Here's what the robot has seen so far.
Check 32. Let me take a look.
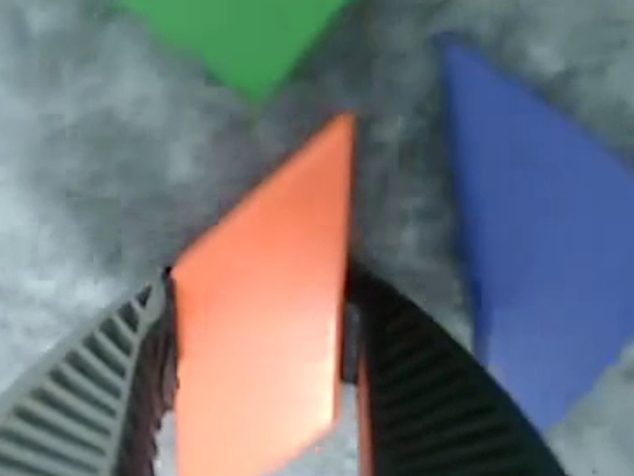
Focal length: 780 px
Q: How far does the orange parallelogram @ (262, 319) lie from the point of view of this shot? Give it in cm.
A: Approximately 11.6 centimeters
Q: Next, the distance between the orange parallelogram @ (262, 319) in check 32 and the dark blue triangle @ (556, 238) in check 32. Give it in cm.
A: Approximately 4.3 centimeters
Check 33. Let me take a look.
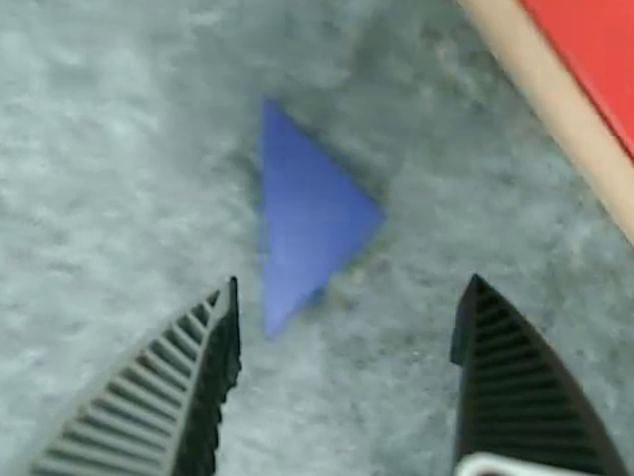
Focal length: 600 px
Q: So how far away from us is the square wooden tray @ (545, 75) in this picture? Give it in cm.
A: Approximately 15.4 centimeters
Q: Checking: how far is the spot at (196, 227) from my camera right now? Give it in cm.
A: Approximately 17.4 centimeters
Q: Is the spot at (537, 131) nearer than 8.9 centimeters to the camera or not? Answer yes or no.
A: No
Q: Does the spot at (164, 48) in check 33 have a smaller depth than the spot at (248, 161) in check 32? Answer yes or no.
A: No
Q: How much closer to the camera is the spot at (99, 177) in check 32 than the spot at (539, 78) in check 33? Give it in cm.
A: 4.5 centimeters
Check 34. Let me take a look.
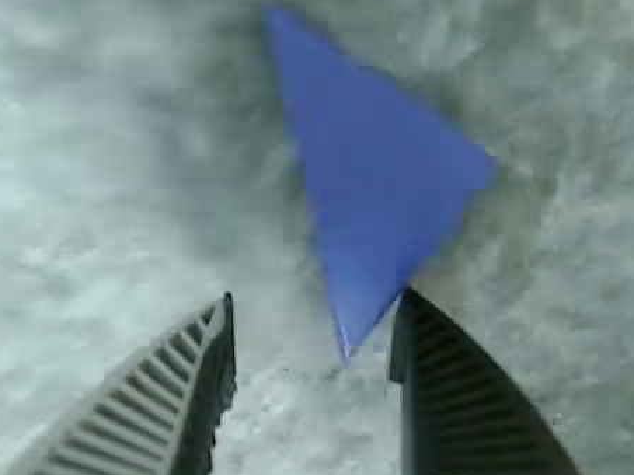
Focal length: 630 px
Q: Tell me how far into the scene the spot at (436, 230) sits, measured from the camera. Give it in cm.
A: Approximately 12.4 centimeters
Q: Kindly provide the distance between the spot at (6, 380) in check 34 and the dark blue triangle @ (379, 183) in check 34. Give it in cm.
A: Approximately 9.2 centimeters
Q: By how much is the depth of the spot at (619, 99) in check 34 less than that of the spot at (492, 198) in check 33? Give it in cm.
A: 5.4 centimeters
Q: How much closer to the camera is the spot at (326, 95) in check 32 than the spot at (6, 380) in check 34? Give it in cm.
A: 3.2 centimeters
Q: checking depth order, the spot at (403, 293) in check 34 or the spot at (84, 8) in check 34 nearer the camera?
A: The spot at (84, 8) in check 34
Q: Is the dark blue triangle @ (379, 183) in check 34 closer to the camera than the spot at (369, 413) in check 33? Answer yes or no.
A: Yes
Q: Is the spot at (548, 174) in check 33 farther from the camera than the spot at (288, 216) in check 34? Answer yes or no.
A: Yes
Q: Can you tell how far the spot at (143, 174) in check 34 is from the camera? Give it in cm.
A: Approximately 11.9 centimeters
